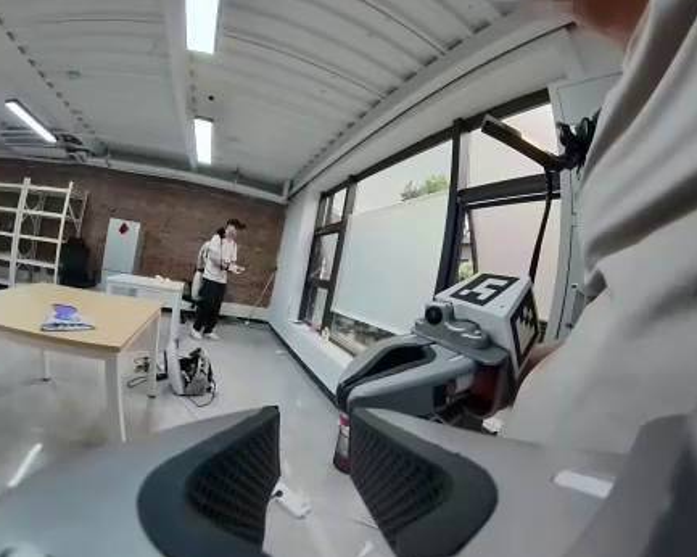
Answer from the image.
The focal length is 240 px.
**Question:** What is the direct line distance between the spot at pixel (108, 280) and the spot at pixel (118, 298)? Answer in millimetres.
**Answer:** 1130 millimetres

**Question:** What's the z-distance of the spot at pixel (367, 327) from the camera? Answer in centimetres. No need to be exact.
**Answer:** 273 centimetres

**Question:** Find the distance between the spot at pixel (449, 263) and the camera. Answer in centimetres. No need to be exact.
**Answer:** 182 centimetres

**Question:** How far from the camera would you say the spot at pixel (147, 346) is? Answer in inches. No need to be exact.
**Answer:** 58 inches

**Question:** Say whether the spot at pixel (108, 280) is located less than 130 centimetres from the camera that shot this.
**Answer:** No

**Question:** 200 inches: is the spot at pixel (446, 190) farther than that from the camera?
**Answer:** No

